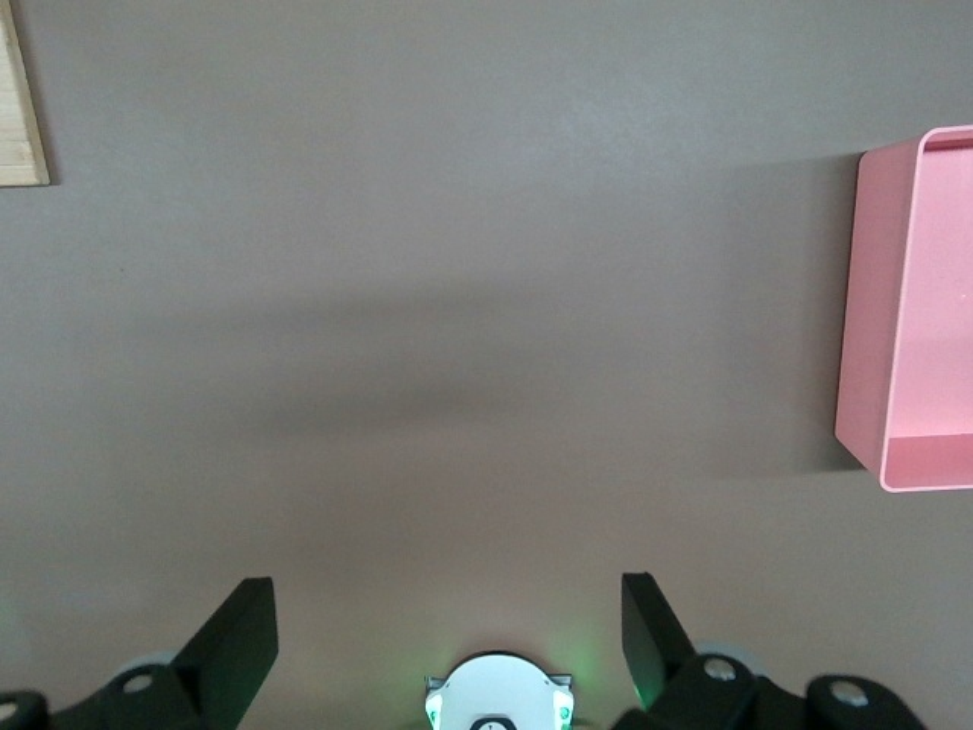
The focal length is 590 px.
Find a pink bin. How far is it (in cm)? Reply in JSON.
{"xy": [903, 414], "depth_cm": 62.1}
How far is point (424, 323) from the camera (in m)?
0.627
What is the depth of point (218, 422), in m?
0.669
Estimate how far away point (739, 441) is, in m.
0.647
